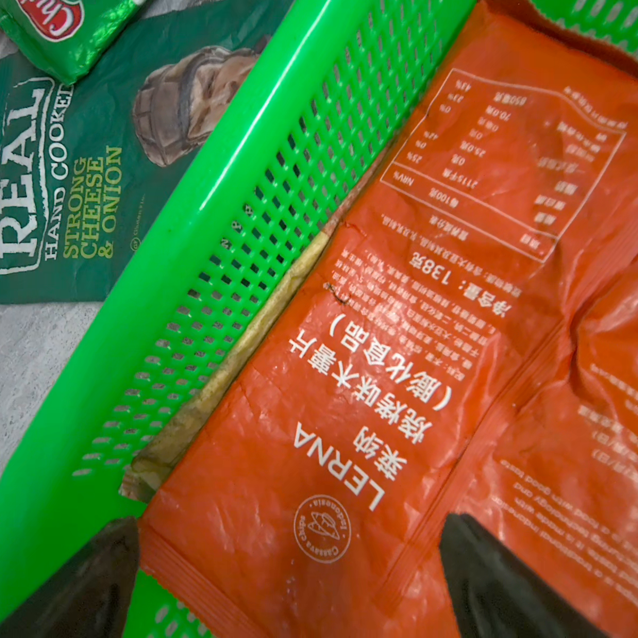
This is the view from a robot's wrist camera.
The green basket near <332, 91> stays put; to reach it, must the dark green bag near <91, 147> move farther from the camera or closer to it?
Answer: closer
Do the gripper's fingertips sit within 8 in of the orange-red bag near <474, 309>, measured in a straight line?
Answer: Yep.
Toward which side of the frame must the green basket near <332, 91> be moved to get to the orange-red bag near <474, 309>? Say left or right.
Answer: right
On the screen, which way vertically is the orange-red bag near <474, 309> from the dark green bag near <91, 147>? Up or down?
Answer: down
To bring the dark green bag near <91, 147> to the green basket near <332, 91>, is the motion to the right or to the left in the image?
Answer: right
